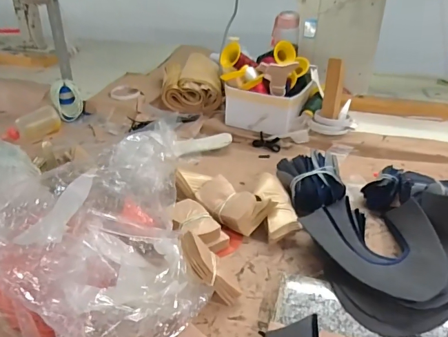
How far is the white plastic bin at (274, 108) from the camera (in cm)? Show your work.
Edge pixels: (224, 88), (314, 85)
Physical size ~ 21.9 cm
Size in the image = sqrt((314 - 224)**2 + (88 - 85)**2) = 90 px
Focal length ~ 390 px
Depth = focal length * physical size / size in the image = 390 * 21.9 / 90 = 94.9 cm
